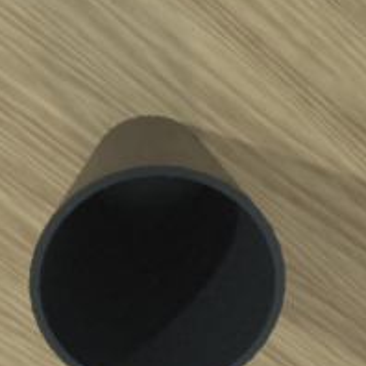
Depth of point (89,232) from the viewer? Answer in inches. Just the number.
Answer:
11.0
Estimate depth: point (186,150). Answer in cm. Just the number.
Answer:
23.0
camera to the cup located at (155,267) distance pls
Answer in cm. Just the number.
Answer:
28.8
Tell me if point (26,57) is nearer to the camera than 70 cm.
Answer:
yes
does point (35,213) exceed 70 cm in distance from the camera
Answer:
no
